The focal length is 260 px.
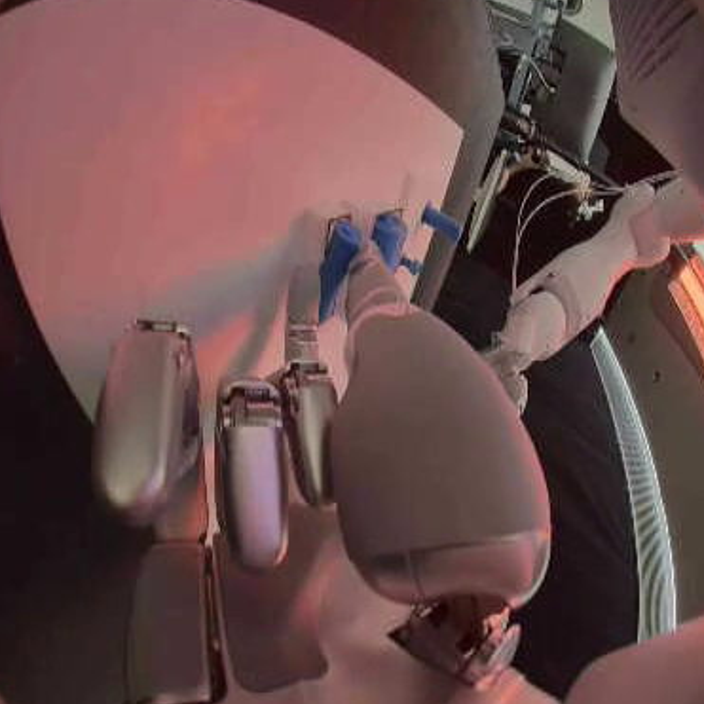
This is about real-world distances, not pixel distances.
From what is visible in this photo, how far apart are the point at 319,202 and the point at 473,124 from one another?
1.158 feet

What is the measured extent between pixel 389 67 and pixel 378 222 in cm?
8.1

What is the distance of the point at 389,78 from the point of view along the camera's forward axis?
120 mm

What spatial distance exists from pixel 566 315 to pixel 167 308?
489 millimetres

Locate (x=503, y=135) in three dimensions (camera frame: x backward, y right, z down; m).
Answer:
(-0.618, 0.489, -0.549)

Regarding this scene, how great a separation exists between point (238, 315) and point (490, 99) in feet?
1.706

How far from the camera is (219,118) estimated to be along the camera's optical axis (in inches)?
2.50

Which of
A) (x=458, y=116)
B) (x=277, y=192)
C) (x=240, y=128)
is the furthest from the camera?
(x=458, y=116)

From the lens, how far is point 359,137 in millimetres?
125

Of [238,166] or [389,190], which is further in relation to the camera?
[389,190]

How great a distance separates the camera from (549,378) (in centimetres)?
150.9

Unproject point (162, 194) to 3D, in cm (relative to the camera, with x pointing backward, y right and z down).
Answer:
(-6.0, -5.9, -4.0)

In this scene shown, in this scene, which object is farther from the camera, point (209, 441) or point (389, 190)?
point (389, 190)

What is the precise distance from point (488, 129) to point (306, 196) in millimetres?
533

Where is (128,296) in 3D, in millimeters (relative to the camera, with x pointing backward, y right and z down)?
(-63, -73, -14)

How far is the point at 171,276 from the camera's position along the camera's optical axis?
0.246ft

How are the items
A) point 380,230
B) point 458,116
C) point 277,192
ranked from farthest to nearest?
point 458,116
point 380,230
point 277,192

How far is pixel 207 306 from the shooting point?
3.73 inches

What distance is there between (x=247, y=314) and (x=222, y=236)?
0.119 feet

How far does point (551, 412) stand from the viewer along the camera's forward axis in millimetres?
1309

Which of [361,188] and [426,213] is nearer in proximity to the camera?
[361,188]

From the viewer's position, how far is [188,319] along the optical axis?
3.50 inches

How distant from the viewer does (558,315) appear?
0.331 metres
